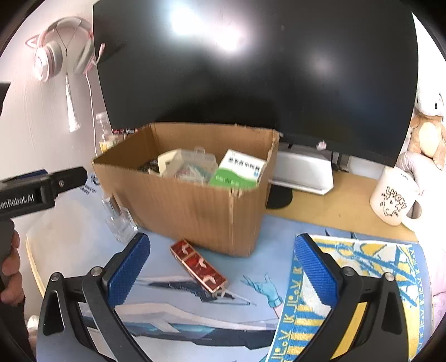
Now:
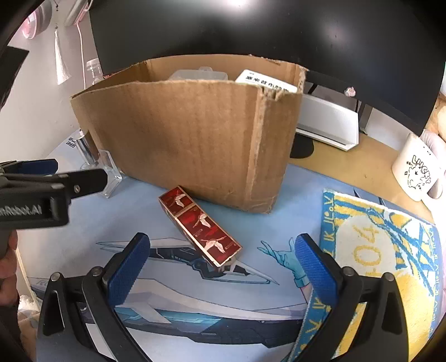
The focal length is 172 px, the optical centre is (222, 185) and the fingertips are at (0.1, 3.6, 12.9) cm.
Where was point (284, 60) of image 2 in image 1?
[263, 125]
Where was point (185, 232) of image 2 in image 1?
[189, 271]
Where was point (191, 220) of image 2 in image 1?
[193, 263]
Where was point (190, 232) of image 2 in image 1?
[192, 270]
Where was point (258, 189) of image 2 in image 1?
[237, 242]
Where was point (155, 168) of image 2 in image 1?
[165, 225]
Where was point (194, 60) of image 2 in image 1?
[191, 130]
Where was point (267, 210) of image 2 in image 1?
[247, 255]
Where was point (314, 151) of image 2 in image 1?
[292, 199]
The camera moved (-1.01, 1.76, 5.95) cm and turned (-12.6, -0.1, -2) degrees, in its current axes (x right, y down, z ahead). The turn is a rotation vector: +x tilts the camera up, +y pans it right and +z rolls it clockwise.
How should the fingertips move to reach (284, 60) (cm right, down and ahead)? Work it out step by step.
Match in image 1: (263, 125)
Lens distortion: too large to triangulate
Estimated depth ≈ 16.3 cm
Right of the camera ≈ 7.8 cm
Down from the camera ≈ -15.7 cm
Offset = (right, down, depth) - fingertips = (7.8, -15.7, 16.3) - (0.1, 3.6, 12.9) = (7.7, -19.3, 3.4) cm
Between the fingers? no
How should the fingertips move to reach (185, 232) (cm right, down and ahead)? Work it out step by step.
Match in image 1: (189, 271)
Lens distortion: too large to triangulate
Estimated depth ≈ 11.7 cm
Right of the camera ≈ -2.6 cm
Down from the camera ≈ 3.4 cm
Offset = (right, down, depth) - fingertips = (-2.6, 3.4, 11.7) - (0.1, 3.6, 12.9) = (-2.7, -0.2, -1.2) cm
Between the fingers? maybe
